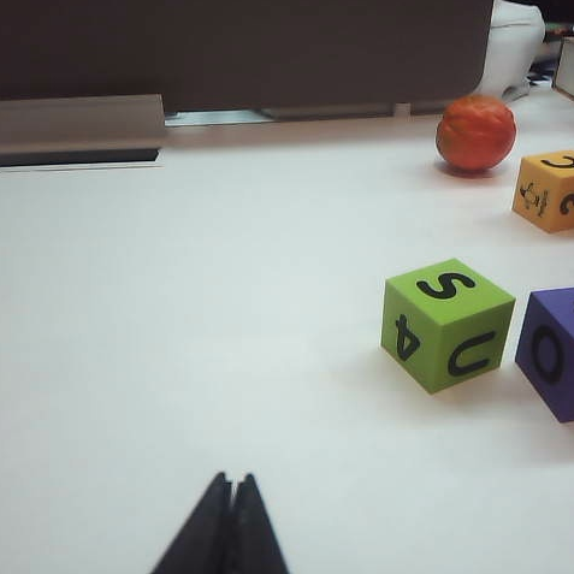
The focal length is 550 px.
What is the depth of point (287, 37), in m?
0.68
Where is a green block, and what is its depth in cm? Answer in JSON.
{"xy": [447, 315], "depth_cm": 28.6}
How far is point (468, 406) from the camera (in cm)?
29.9
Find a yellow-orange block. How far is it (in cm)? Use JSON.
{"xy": [562, 185], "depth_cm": 43.8}
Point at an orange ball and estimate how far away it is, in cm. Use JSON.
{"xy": [477, 128], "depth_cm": 53.2}
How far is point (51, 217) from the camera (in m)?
0.52
